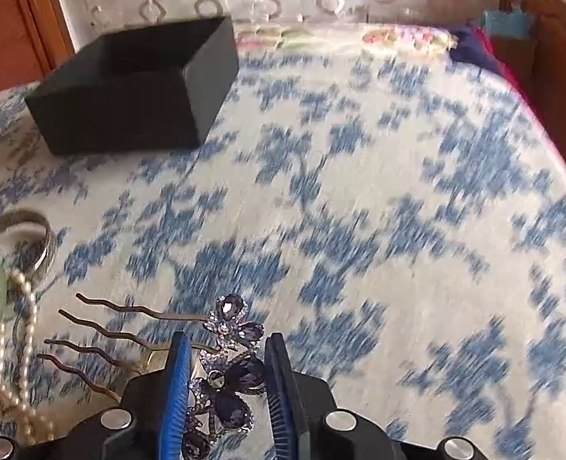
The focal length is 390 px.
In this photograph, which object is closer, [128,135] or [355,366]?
[355,366]

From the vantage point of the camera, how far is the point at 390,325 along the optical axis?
0.15 metres

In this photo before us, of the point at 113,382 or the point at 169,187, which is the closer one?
the point at 113,382

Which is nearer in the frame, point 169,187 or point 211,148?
point 169,187

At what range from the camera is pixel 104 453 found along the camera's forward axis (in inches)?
2.40

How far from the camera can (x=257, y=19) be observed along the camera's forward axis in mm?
1907

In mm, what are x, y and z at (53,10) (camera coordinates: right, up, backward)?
(-1296, 1341, -1751)

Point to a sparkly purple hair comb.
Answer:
(222, 380)

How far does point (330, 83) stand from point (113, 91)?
0.562ft

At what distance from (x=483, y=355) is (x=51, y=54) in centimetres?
159.5

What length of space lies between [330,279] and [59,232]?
0.15 metres

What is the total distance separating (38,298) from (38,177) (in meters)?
0.12

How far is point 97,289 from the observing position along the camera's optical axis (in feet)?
0.56

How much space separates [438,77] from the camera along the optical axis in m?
0.31

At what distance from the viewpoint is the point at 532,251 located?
0.17 meters

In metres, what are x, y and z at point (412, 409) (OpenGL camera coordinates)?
(0.049, -0.064, -0.127)

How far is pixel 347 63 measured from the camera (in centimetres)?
33.2

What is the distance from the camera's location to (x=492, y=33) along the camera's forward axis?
4.472 ft
